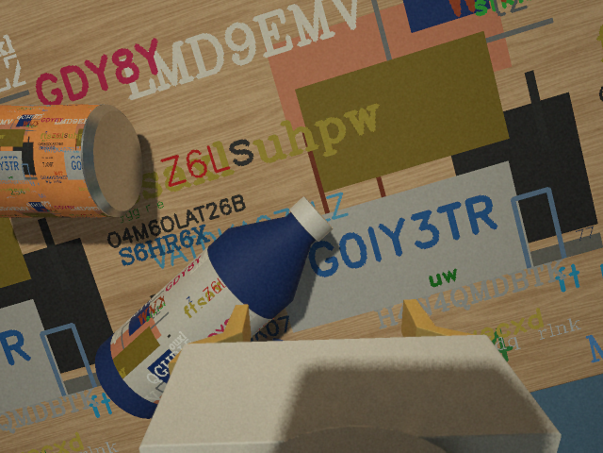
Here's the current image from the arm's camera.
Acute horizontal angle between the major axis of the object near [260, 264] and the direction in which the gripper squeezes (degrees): 40 deg
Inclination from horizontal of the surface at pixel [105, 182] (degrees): 90 deg
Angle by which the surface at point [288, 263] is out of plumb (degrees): 50 deg
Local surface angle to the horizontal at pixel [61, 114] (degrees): 47 deg
